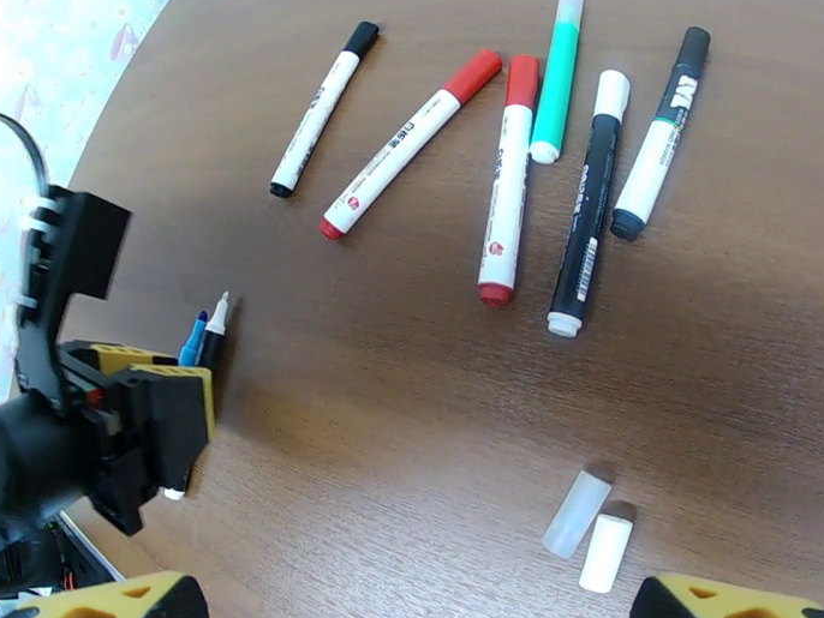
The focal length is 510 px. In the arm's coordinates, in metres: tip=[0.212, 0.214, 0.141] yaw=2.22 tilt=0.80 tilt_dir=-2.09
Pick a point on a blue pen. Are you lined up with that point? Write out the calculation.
Blue pen: at (192, 348)
Spot straight below the gripper: (548, 530)
Error right in the image ≈ -0.216 m
Error up in the image ≈ 0.100 m
Image right, in the arm's axes = (cos(yaw), sin(yaw)) = (cos(2.22), sin(2.22)) = (-0.605, 0.797)
Image up, in the arm's axes = (-sin(yaw), cos(yaw)) = (-0.797, -0.605)
Move = error right × image right + error up × image up = -0.216 × (-0.605, 0.797) + 0.100 × (-0.797, -0.605) = (0.051, -0.233) m
Goal = tip + move = (0.212, 0.214) + (0.051, -0.233) = (0.263, -0.019) m
Distance to move = √(0.051² + (-0.233)²) = 0.239 m
Lined up (within 0.02 m)? 0.239 ≥ 0.02, so no
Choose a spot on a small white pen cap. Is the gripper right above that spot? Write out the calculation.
Small white pen cap: at (613, 82)
Spot straight below the gripper: (548, 530)
Error right in the image ≈ 0.054 m
Error up in the image ≈ 0.212 m
Image right, in the arm's axes = (cos(yaw), sin(yaw)) = (cos(2.22), sin(2.22)) = (-0.605, 0.797)
Image up, in the arm's axes = (-sin(yaw), cos(yaw)) = (-0.797, -0.605)
Move = error right × image right + error up × image up = 0.054 × (-0.605, 0.797) + 0.212 × (-0.797, -0.605) = (-0.202, -0.085) m
Goal = tip + move = (0.212, 0.214) + (-0.202, -0.085) = (0.010, 0.129) m
Distance to move = √((-0.202)² + (-0.085)²) = 0.219 m
Lined up (within 0.02 m)? 0.219 ≥ 0.02, so no
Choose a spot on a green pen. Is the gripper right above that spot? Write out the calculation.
Green pen: at (559, 72)
Spot straight below the gripper: (548, 530)
Error right in the image ≈ 0.027 m
Error up in the image ≈ 0.226 m
Image right, in the arm's axes = (cos(yaw), sin(yaw)) = (cos(2.22), sin(2.22)) = (-0.605, 0.797)
Image up, in the arm's axes = (-sin(yaw), cos(yaw)) = (-0.797, -0.605)
Move = error right × image right + error up × image up = 0.027 × (-0.605, 0.797) + 0.226 × (-0.797, -0.605) = (-0.196, -0.115) m
Goal = tip + move = (0.212, 0.214) + (-0.196, -0.115) = (0.016, 0.099) m
Distance to move = √((-0.196)² + (-0.115)²) = 0.227 m
Lined up (within 0.02 m)? 0.227 ≥ 0.02, so no
